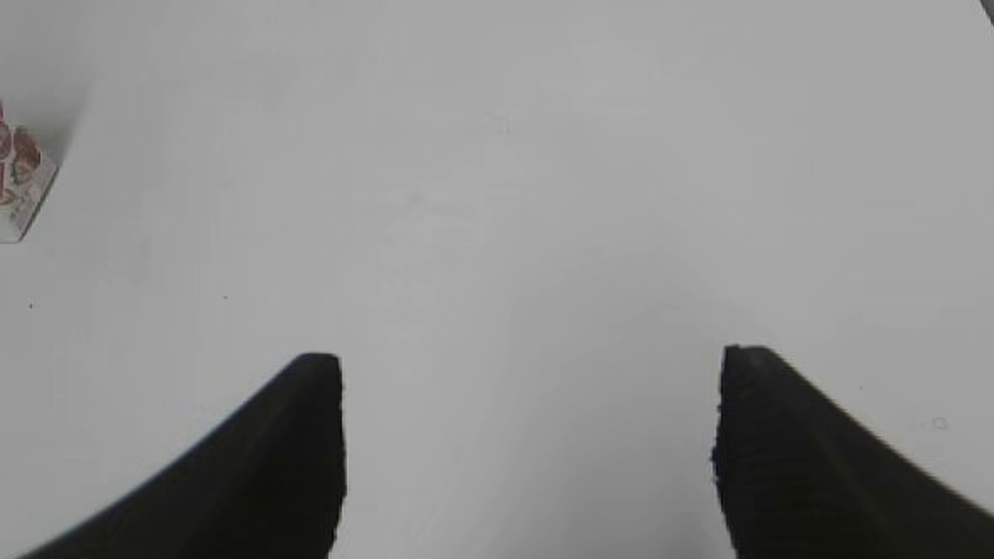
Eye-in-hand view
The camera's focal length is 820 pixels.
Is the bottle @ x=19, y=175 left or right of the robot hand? Going by the photo, left.
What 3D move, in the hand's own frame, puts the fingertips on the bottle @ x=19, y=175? Move 25.5cm left, 7.3cm down and 30.5cm forward.
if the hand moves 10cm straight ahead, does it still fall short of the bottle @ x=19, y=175 Yes.
